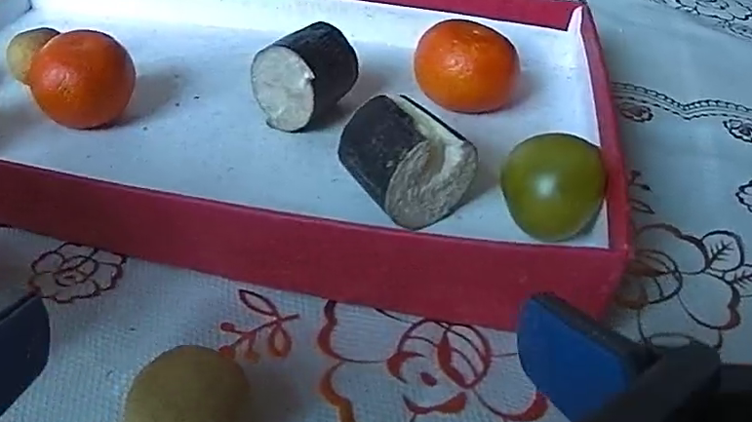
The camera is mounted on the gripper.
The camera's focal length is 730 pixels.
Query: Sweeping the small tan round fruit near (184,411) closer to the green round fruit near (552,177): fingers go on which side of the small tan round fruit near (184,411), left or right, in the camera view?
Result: Left.
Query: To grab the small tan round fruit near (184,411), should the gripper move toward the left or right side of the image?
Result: Left.
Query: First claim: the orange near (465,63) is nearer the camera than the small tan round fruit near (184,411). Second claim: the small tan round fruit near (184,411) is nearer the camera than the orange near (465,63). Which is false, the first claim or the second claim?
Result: The first claim.
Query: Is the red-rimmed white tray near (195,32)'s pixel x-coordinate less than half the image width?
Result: Yes.
